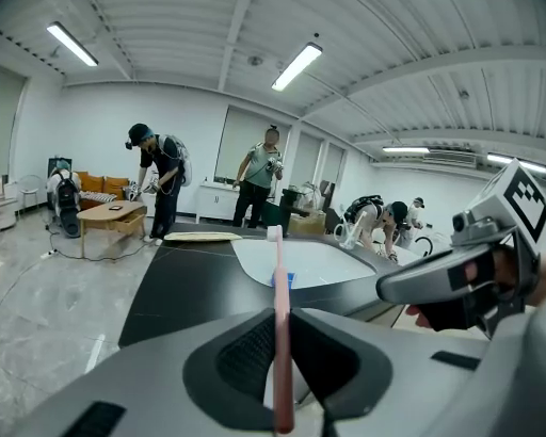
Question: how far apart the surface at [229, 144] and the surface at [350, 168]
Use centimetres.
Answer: ~358.4 centimetres

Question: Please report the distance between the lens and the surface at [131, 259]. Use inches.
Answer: Depth: 53.1 inches.

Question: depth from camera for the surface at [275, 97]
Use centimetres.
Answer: It's 313.7 centimetres away.

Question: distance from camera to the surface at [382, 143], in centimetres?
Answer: Approximately 352.7 centimetres.

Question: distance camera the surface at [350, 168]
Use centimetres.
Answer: It's about 467.9 centimetres away.

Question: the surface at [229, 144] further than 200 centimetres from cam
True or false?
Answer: true

